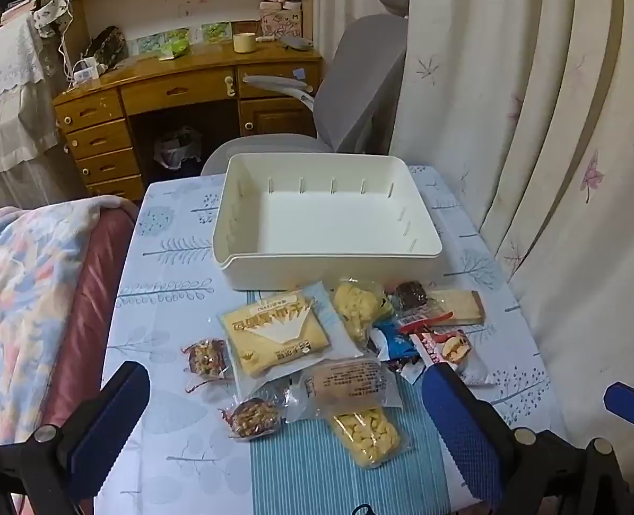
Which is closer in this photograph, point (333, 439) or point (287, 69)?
point (333, 439)

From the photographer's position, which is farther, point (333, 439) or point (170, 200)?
point (170, 200)

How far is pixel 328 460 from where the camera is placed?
1.053 ft

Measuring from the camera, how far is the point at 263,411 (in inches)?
12.89

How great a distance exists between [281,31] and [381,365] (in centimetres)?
158.6

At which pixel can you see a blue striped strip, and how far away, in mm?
[326,496], 291 mm

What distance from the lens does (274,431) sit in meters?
0.338

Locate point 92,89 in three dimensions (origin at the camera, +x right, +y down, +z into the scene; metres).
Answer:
(-0.896, -0.714, 0.981)

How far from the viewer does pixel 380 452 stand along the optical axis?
0.306 meters

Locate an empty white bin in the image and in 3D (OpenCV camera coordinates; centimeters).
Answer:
(383, 261), at (8.7, 0.5, 42.3)

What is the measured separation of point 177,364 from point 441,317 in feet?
1.182

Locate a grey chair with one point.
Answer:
[352, 89]

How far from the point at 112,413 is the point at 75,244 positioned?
29.11 inches

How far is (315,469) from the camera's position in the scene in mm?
313

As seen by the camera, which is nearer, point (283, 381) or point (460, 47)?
point (283, 381)

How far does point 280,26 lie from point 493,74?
4.196ft

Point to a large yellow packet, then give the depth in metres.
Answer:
[278, 334], 0.365 metres

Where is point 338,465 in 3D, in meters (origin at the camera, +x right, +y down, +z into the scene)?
(0.030, 0.234, 0.317)

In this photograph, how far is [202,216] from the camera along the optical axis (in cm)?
56.8

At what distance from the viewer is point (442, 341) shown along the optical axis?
1.251 ft

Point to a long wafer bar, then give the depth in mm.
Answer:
(457, 310), 454 mm

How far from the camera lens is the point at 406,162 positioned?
2.457 feet
